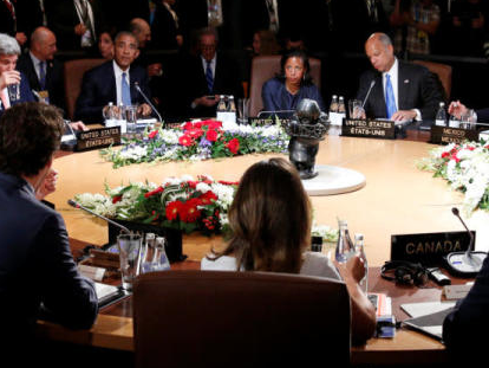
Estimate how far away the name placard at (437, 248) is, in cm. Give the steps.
Endpoints: (390, 248), (474, 244)
True span ≈ 27.0 cm
Span in the image = √((474 − 390)² + (248 − 244)²) = 84 px
Focal length ≈ 930 px
Depth = focal length × true span ÷ span in the image = 930 × 27.0 ÷ 84 = 298.9 cm
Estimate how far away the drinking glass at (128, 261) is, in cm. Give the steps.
Endpoints: (130, 232), (126, 290)
True span ≈ 17.6 cm
Span in the image = √((130 − 126)² + (290 − 232)²) = 58 px
Depth = focal length × true span ÷ span in the image = 930 × 17.6 ÷ 58 = 282.2 cm
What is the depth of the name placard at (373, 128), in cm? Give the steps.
Endpoints: (341, 126), (398, 130)
True span ≈ 32.4 cm
Span in the image = √((398 − 341)² + (130 − 126)²) = 57 px
Depth = focal length × true span ÷ span in the image = 930 × 32.4 ÷ 57 = 528.6 cm
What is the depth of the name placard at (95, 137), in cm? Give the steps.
Endpoints: (75, 141), (121, 134)
True span ≈ 23.8 cm
Span in the image = √((121 − 75)² + (141 − 134)²) = 47 px
Depth = focal length × true span ÷ span in the image = 930 × 23.8 ÷ 47 = 470.9 cm
